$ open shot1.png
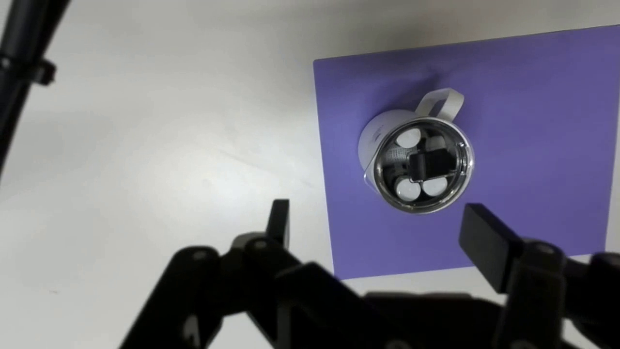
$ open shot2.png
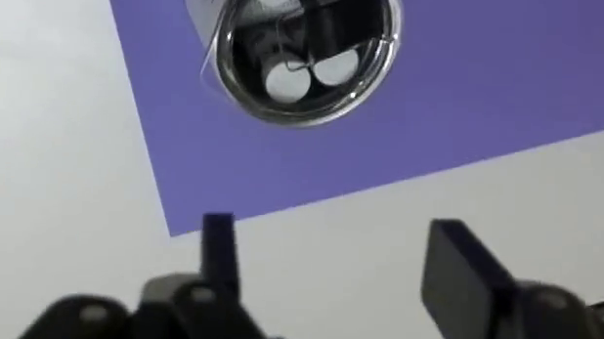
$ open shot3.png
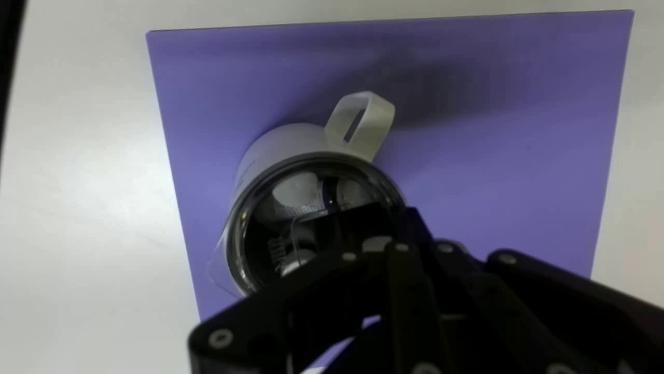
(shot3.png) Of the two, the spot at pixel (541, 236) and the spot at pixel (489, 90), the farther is the spot at pixel (541, 236).
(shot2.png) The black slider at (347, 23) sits 0.333 m from the camera.
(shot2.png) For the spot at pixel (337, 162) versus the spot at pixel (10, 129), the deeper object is the spot at pixel (337, 162).
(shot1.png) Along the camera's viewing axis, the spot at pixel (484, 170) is 0.406 m out.
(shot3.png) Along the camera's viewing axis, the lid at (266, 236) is 0.183 m out.
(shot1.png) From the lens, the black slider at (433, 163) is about 0.314 m away.
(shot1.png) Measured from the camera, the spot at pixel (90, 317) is 0.449 m away.
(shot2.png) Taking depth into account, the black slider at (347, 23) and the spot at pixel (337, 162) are 0.160 m apart.
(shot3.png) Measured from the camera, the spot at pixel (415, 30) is 0.248 m away.
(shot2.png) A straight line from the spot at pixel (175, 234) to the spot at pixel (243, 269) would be 0.061 m long.
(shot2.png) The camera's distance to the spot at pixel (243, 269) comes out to 0.506 m.
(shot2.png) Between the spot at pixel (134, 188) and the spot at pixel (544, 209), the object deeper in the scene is the spot at pixel (544, 209).
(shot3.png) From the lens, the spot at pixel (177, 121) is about 0.240 m away.
